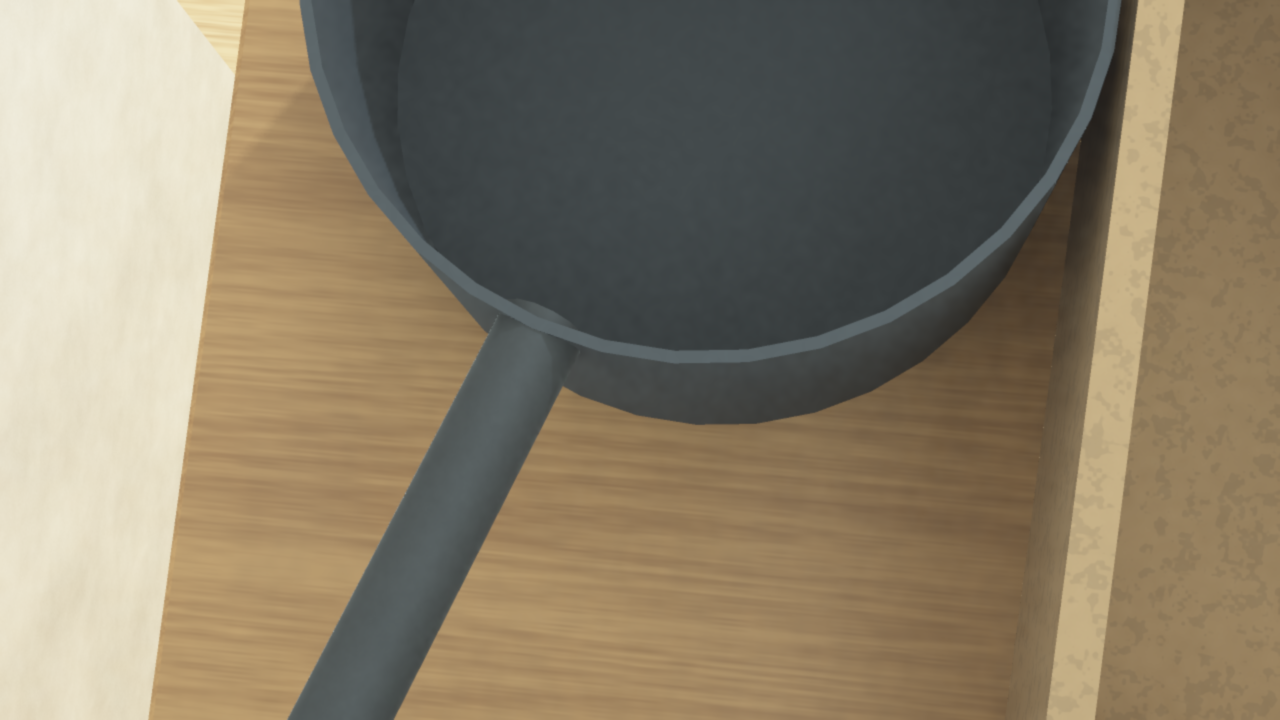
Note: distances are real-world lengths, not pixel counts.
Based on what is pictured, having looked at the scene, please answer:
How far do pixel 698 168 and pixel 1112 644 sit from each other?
176 mm

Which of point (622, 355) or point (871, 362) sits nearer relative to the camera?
point (622, 355)

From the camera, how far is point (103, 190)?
120.4 centimetres

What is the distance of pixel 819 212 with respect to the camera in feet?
2.269

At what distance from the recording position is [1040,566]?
623mm

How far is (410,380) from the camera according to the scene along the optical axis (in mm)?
695

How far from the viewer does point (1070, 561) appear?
1.820 feet

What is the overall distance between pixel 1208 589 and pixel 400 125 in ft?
0.861

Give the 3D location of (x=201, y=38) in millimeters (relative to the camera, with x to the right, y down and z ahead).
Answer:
(-244, -179, 1357)

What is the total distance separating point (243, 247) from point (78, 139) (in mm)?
484

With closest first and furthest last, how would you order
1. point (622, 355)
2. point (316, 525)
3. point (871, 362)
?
point (622, 355)
point (871, 362)
point (316, 525)

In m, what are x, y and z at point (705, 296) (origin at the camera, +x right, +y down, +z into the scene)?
(0.019, -0.018, 0.690)

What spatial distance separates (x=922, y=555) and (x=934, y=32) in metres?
0.150

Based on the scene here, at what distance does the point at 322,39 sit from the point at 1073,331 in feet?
0.669

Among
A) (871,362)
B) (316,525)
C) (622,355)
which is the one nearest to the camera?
(622,355)

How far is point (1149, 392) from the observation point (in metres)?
0.678

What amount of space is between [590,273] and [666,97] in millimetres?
56

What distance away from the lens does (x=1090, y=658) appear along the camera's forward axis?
55.1cm

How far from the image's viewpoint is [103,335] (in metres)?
1.225

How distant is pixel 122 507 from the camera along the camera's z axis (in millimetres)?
1285

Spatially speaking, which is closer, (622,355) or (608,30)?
(622,355)

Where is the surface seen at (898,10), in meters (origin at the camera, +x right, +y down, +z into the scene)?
(0.074, -0.100, 0.701)
